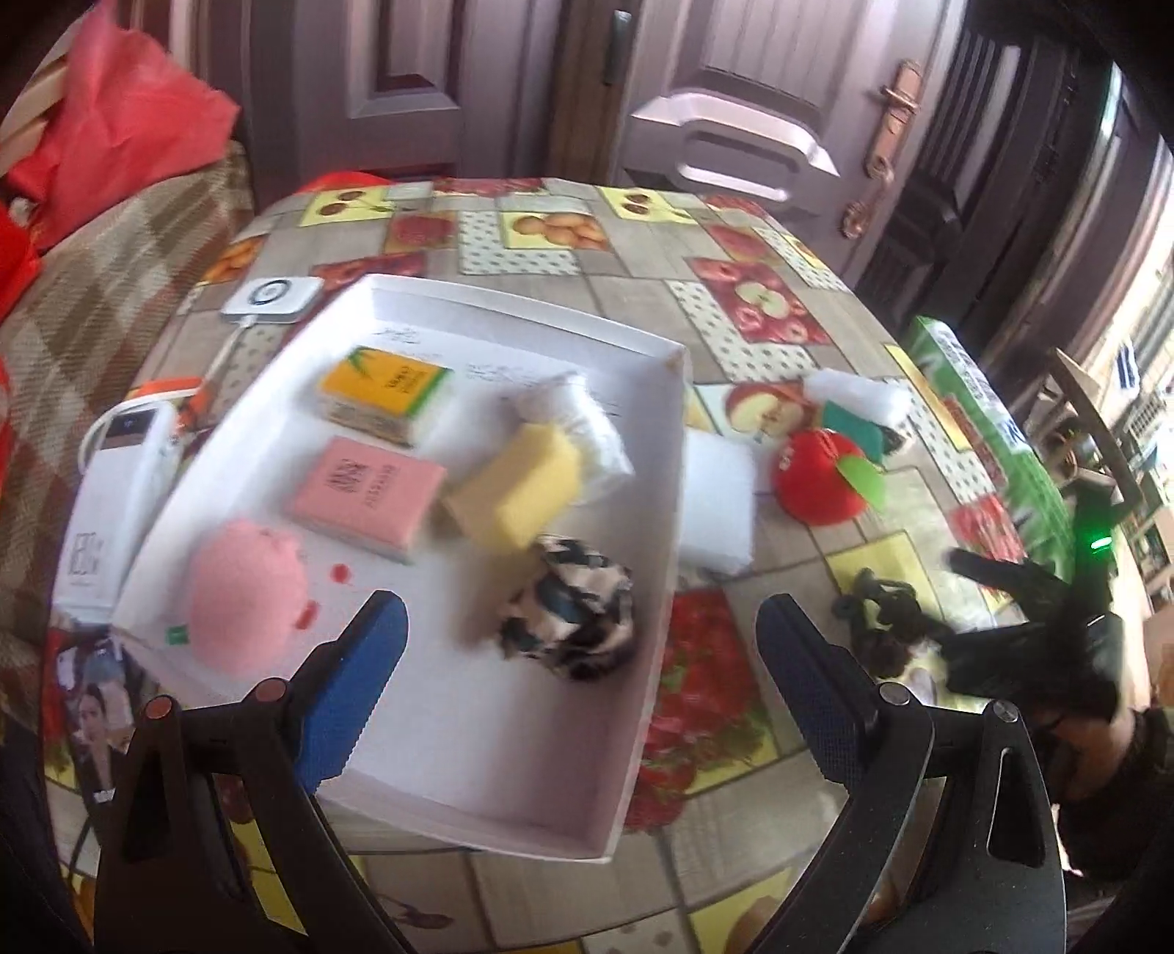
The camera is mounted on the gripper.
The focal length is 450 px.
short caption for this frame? Gripper over a cluttered tabletop
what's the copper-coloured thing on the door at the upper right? It's a door handle with a lock plate.
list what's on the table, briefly A shallow white box of small items including soap-like boxes and a pink round toy, plus a white power bank, a red toy with a green leaf, a green package and some other small items.
